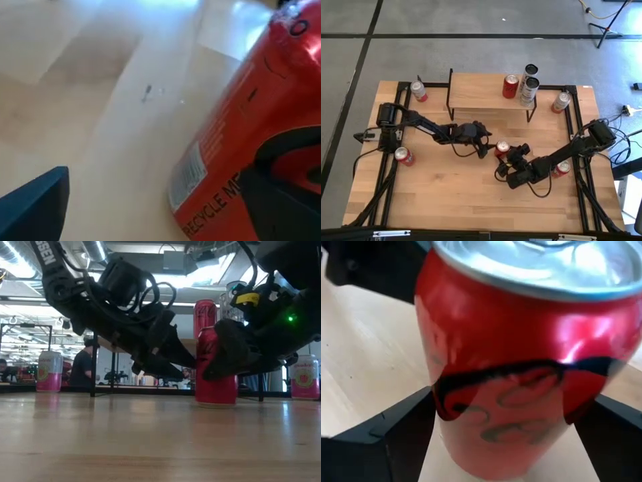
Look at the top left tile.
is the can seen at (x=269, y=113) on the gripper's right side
Yep
